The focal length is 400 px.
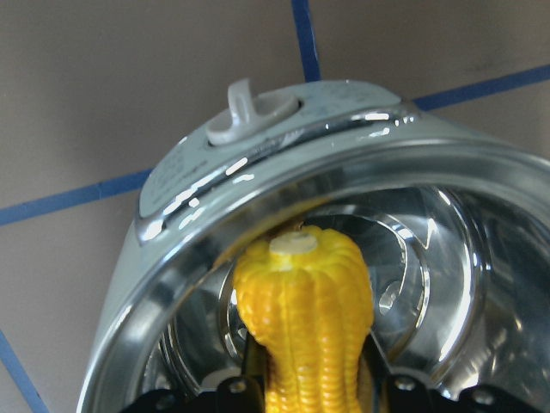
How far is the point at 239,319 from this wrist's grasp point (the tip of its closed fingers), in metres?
0.076

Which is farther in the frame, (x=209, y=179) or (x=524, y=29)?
(x=524, y=29)

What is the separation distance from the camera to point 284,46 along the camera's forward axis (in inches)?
9.37

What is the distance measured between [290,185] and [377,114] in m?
0.043

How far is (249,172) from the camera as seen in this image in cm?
13.7

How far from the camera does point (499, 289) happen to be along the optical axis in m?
0.226

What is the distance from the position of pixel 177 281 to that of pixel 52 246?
16.1 centimetres

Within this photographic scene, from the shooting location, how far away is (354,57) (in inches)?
9.72

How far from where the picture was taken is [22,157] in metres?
0.235

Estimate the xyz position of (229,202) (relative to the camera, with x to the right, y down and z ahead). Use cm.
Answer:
(-1.7, -0.1, 13.6)

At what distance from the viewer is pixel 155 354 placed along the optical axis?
0.189 metres

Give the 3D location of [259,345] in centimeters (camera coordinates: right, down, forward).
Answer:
(-0.7, 4.9, 13.9)

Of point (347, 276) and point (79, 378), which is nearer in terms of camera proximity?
point (347, 276)

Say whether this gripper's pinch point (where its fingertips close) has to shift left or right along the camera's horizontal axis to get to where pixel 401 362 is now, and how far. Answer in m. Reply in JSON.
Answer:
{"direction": "right", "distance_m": 0.062}

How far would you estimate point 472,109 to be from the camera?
272 mm

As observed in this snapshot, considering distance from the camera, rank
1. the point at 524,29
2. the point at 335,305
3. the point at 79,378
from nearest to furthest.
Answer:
1. the point at 335,305
2. the point at 524,29
3. the point at 79,378

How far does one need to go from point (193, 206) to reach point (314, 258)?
0.153 feet

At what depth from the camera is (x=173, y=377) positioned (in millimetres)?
210

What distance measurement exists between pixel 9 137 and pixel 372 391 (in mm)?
236

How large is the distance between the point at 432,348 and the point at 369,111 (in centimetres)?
16.8

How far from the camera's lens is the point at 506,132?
0.282 m

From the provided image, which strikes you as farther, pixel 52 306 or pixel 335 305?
pixel 52 306

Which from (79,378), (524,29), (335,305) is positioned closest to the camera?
(335,305)

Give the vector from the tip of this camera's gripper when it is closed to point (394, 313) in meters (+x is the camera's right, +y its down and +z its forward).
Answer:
(0.062, 0.010, 0.091)

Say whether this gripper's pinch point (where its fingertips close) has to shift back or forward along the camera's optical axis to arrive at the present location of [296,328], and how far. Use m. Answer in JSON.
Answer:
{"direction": "back", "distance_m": 0.029}

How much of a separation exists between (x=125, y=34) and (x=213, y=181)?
0.133 metres

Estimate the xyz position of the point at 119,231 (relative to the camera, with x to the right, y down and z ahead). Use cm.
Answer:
(-10.5, 1.7, 26.0)
